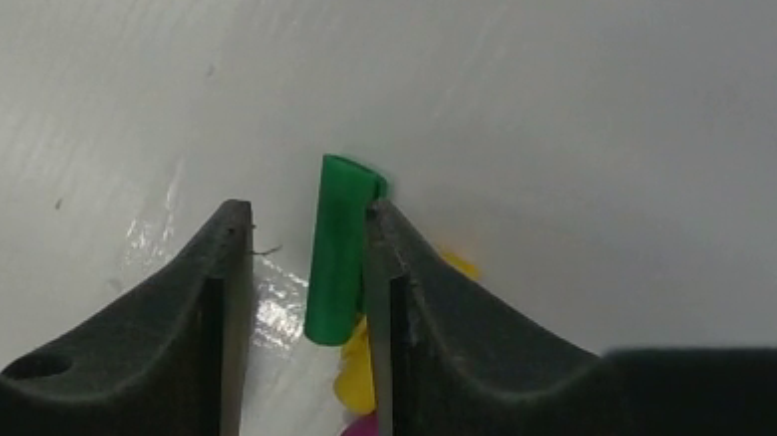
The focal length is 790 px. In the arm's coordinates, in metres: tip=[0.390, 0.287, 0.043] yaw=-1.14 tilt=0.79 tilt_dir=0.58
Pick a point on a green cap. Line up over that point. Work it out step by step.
Green cap: pixel (341, 249)
Spot straight below the gripper: (320, 194)
Error right in the image ≈ 0.004 m
Error up in the image ≈ -0.012 m
Image right, in the arm's axes = (cos(yaw), sin(yaw)) = (cos(-1.14), sin(-1.14)) = (0.418, -0.909)
Image up, in the arm's axes = (-sin(yaw), cos(yaw)) = (0.909, 0.418)
Move = error right × image right + error up × image up = 0.004 × (0.418, -0.909) + (-0.012) × (0.909, 0.418) = (-0.009, -0.009) m
Target = tip + move = (0.390, 0.287) + (-0.009, -0.009) = (0.381, 0.278) m
Distance to move = √((-0.009)² + (-0.009)²) = 0.013 m
Lined up before the move (within 0.02 m)? 0.013 < 0.02, so yes
